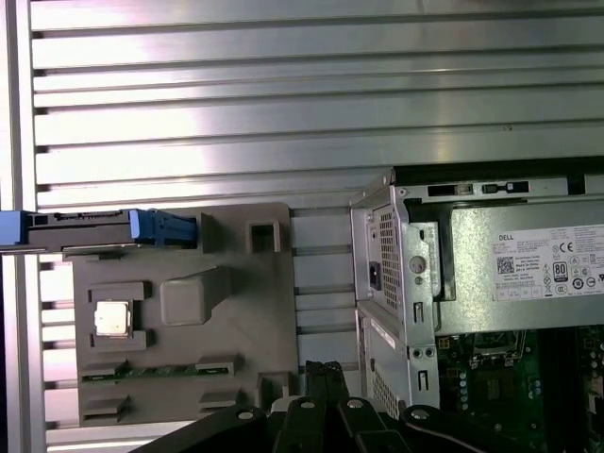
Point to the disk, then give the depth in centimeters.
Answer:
(94,229), 22.2 centimeters

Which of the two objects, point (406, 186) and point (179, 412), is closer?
point (406, 186)

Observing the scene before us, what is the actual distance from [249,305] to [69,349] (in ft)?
0.61

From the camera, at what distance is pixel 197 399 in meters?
0.36

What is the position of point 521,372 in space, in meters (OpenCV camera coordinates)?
(0.215, 0.139, 0.362)

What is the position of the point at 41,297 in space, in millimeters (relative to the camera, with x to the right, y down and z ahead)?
(-263, 68, 372)

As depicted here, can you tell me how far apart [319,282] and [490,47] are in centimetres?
30.6

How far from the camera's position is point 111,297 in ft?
1.17

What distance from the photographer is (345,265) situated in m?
0.38

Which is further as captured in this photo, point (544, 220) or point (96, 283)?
point (96, 283)

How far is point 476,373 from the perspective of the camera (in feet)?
1.18

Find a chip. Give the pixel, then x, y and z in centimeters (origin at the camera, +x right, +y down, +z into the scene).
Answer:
(110,319), at (-18.2, 8.4, 35.2)

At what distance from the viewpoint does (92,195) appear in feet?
1.23

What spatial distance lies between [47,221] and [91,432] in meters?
0.26

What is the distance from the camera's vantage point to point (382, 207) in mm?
303

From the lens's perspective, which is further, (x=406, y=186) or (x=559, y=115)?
(x=559, y=115)

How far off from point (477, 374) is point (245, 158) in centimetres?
31.2

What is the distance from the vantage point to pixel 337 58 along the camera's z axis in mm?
385

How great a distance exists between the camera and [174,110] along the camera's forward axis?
1.245 feet
